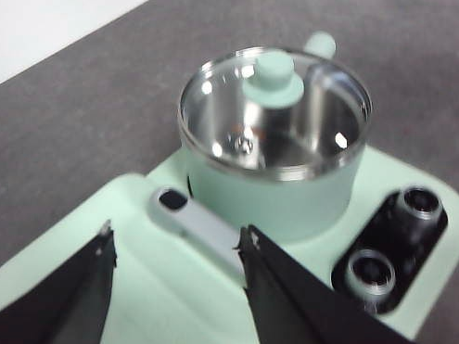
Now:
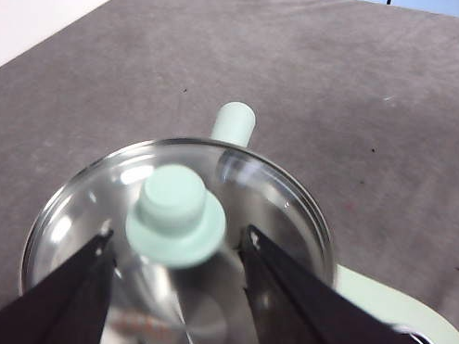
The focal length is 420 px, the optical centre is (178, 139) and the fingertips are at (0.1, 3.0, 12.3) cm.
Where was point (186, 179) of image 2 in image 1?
[284, 58]
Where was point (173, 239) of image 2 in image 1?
[270, 93]
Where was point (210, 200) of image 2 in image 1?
[295, 76]
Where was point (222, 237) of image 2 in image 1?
[299, 96]
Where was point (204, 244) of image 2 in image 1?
[288, 97]
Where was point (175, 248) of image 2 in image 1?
[270, 97]
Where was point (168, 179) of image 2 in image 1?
[272, 57]
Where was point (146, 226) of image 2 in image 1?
[254, 86]
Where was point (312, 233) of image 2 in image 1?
[360, 109]
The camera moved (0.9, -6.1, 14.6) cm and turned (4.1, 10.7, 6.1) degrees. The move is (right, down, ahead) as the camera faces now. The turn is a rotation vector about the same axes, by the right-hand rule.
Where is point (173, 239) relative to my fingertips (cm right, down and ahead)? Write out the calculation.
Same point in image 1: (270, 93)
Lens distortion: small
With the camera's turn undone = (270, 93) rotated by (-4.1, -10.7, -6.1) degrees = (186, 119)
Disparity in y = 119 - 239 = -120 px
Pixels from centre = 119 - 139 = -20 px
Depth = (focal length · move down - pixels from centre · move ahead) / disparity = (420 · (-6.1) - (-20) · 14.6) / (-120) = (-2562 - (-292)) / (-120) = -2270 / (-120) = 18.9 cm
Right of the camera = (x - centre x) · depth / focal length = (173 - 178) · 18.9 / 420 = -0.2 cm
Down from the camera = (y - centre y) · depth / focal length = (239 - 139) · 18.9 / 420 = 4.5 cm
From the fingertips = (right, down, depth) - fingertips = (-0.2, 4.5, 18.9) - (0.1, 3.0, 12.3) = (-0.3, 1.5, 6.6) cm
Between the fingers? no
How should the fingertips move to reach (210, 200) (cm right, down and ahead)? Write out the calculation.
Same point in image 1: (295, 76)
Lens distortion: small
With the camera's turn undone = (295, 76) rotated by (-4.1, -10.7, -6.1) degrees = (208, 101)
Disparity in y = 101 - 200 = -99 px
Pixels from centre = 101 - 139 = -38 px
Depth = (focal length · move down - pixels from centre · move ahead) / disparity = (420 · (-6.1) - (-38) · 14.6) / (-99) = (-2562 - (-554.8)) / (-99) = -2007.2 / (-99) = 20.3 cm
Right of the camera = (x - centre x) · depth / focal length = (210 - 178) · 20.3 / 420 = 1.5 cm
Down from the camera = (y - centre y) · depth / focal length = (200 - 139) · 20.3 / 420 = 2.9 cm
From the fingertips = (right, down, depth) - fingertips = (1.5, 2.9, 20.3) - (0.1, 3.0, 12.3) = (1.4, -0.1, 8.0) cm
Between the fingers? no
